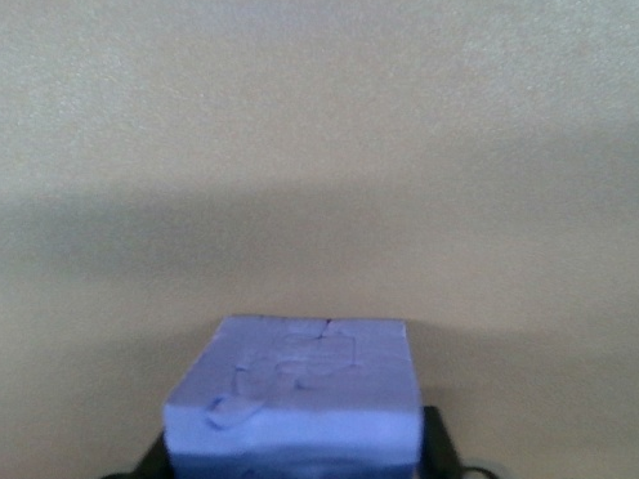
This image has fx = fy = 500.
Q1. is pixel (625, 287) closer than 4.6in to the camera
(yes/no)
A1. No

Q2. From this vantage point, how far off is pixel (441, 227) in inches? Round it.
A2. Estimated at 6in.

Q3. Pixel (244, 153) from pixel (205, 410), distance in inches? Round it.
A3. 3in or so.

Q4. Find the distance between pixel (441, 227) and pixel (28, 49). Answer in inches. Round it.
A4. The distance is about 6in.

